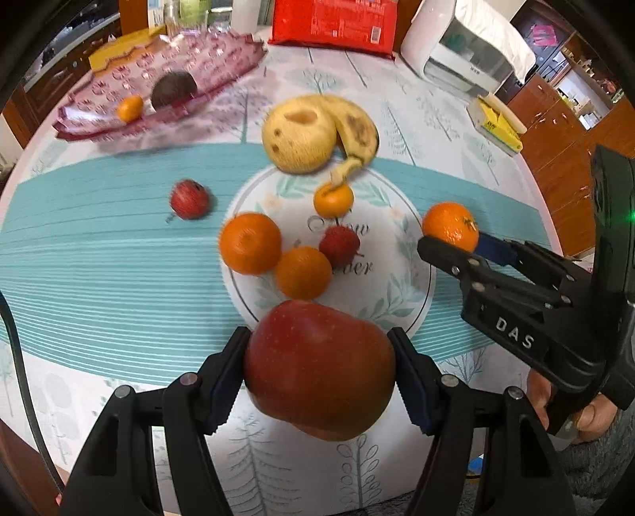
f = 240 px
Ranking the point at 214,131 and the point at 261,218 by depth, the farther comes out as the point at 214,131.
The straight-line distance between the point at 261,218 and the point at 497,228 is 329 mm.
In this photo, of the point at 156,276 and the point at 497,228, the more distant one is the point at 497,228.
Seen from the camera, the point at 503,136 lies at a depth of 362 mm.
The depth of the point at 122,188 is 177 mm.
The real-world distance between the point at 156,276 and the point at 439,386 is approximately 198 mm.
